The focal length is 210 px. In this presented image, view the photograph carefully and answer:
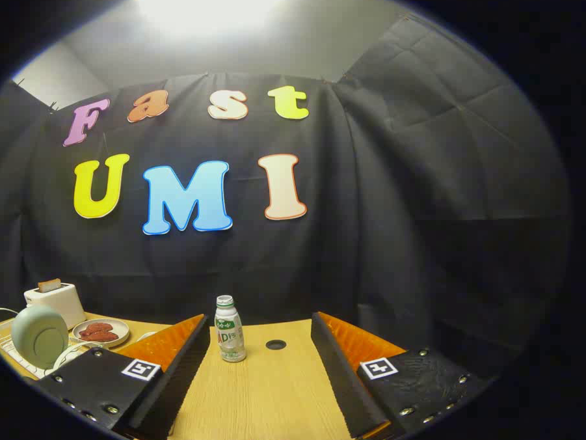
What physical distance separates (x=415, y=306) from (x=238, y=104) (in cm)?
115.0

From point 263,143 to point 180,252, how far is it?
589 mm

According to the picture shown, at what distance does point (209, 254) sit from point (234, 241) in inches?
4.22

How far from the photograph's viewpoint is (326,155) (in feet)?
2.84

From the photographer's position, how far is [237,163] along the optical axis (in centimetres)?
78.1

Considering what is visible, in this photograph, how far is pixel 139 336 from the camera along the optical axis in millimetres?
406

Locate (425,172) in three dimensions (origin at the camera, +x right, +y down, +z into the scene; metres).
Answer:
(0.440, -0.183, 0.590)

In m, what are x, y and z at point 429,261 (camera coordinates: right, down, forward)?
(0.434, 0.138, 0.557)

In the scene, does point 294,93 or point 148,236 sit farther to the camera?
point 294,93

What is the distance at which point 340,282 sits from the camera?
0.78 m

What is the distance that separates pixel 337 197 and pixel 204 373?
79.8 centimetres

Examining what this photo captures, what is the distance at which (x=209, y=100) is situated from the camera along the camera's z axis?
0.78 m

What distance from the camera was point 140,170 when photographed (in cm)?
66.2

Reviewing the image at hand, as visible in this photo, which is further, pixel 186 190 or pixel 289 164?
pixel 289 164

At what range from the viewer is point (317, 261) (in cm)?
79.2

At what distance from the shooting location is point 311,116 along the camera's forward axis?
898mm

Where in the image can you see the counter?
[259,394]
